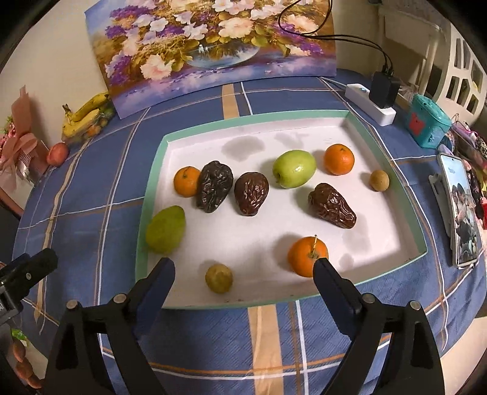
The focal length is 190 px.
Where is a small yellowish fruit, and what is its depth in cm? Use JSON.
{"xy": [219, 278], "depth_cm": 15.0}
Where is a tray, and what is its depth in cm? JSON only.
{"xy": [152, 194], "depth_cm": 20.6}
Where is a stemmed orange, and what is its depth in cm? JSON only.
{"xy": [304, 253], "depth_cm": 14.1}
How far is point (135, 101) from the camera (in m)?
0.362
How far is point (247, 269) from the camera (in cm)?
16.9
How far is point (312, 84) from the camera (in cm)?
33.3
